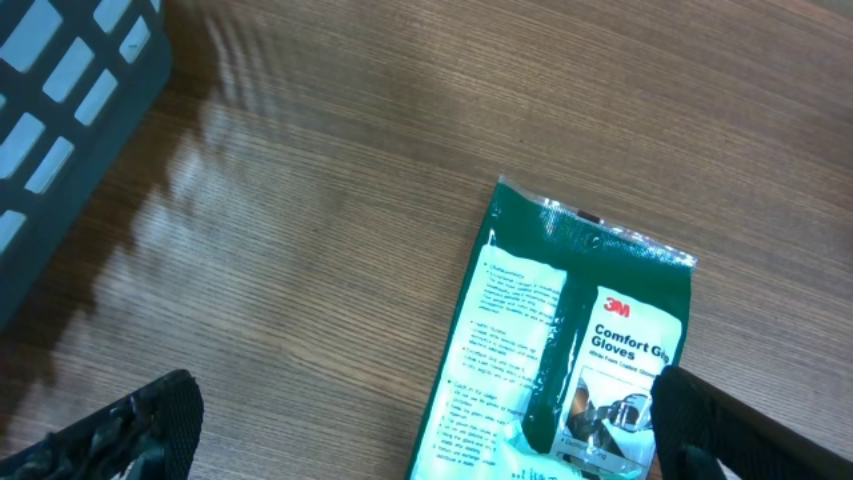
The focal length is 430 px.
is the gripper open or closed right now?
the gripper is open, with its two fingers spread wide apart.
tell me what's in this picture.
a green and white 3m comfort grip gloves packet lies on a brown wood-grain surface, with a dark slotted basket at the top left and two black gripper fingers at the bottom.
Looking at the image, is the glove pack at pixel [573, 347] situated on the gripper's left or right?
right
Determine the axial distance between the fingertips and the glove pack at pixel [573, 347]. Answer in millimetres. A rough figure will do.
117
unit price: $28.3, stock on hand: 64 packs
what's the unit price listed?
$28.3
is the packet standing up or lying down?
lying flat
